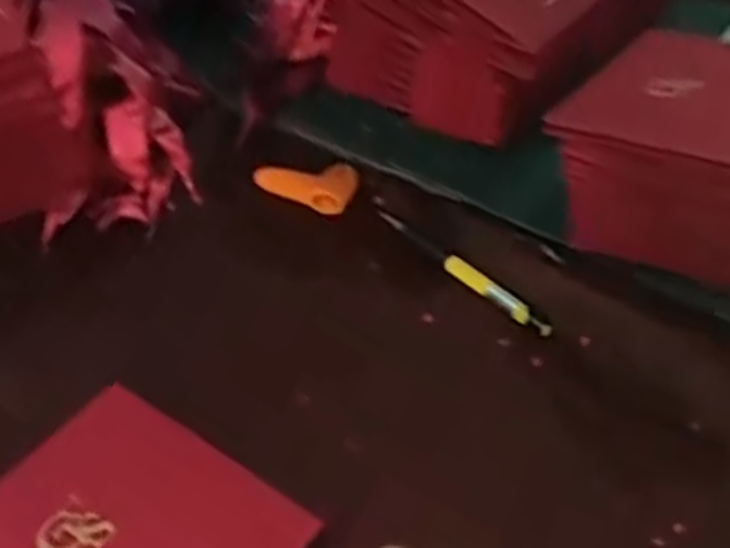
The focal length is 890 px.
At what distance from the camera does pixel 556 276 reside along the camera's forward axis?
1.717ft

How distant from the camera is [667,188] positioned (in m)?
0.488

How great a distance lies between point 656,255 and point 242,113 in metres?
0.298

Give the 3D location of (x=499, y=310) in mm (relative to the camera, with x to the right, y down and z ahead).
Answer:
(78, 21, 513)

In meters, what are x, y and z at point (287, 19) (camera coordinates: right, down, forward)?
(-0.054, -0.180, 0.632)

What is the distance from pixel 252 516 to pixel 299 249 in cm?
17.8

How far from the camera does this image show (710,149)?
698 mm

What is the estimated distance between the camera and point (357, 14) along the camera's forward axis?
1.964ft

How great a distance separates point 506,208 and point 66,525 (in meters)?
0.320

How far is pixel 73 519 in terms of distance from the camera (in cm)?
40.8

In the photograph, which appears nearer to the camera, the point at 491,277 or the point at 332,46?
the point at 491,277

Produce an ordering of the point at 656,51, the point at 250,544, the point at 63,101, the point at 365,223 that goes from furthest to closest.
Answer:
the point at 656,51 → the point at 365,223 → the point at 63,101 → the point at 250,544

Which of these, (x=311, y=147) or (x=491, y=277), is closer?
(x=491, y=277)

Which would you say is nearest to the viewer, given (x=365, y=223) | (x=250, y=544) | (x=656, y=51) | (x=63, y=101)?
(x=250, y=544)

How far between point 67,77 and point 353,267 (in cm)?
19.2

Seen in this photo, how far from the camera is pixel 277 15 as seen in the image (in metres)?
0.638

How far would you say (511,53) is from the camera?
0.541 meters

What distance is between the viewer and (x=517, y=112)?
0.561 meters

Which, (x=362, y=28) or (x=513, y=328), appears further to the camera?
(x=362, y=28)

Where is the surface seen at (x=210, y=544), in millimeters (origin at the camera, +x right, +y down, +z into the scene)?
(-68, 120, 398)

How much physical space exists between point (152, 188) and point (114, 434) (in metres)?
0.166

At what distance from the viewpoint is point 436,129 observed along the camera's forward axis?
2.000 feet

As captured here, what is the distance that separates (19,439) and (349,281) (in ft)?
0.651
